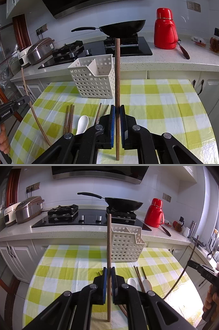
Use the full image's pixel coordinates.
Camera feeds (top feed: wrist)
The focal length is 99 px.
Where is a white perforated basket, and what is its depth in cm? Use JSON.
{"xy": [92, 81], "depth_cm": 33.2}
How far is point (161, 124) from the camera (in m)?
0.26
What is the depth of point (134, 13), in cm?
71.7
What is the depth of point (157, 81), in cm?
41.9
